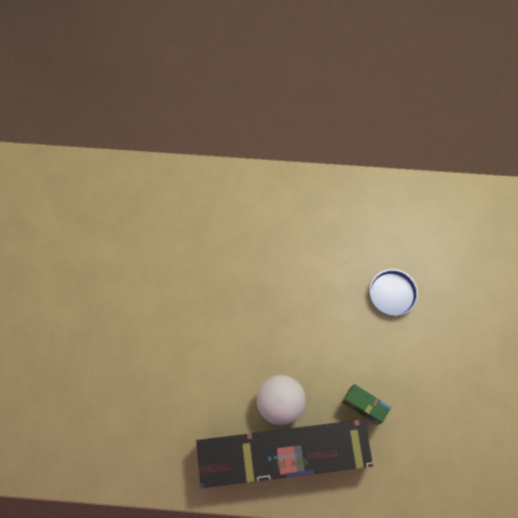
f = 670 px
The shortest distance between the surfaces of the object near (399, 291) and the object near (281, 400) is 16 centimetres.
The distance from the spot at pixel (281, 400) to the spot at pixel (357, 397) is 11 centimetres.
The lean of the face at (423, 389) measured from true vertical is 90°.
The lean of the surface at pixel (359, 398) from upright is 89°.
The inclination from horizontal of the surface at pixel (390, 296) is 0°.
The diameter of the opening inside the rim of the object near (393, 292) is 7 centimetres.
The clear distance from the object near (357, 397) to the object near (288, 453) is 1 centimetre.
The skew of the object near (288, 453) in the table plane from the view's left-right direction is 7°.
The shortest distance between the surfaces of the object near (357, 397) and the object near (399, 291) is 12 centimetres.
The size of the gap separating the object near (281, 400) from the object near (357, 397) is 5 centimetres.
